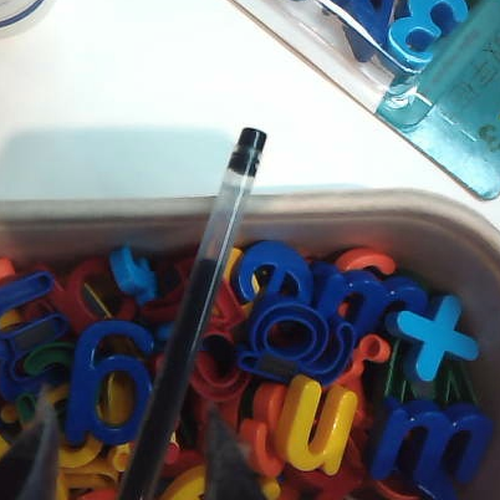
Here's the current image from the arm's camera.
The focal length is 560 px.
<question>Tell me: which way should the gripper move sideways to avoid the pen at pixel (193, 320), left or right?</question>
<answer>left</answer>
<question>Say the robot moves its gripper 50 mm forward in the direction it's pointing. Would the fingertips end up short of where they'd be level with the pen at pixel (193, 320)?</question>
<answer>no</answer>
